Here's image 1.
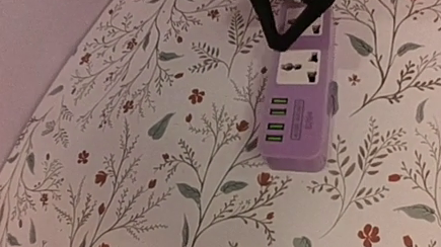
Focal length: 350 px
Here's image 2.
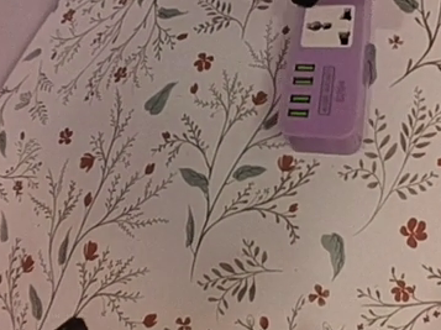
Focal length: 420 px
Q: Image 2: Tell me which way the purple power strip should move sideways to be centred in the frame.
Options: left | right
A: left
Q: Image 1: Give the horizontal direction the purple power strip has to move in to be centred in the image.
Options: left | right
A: left
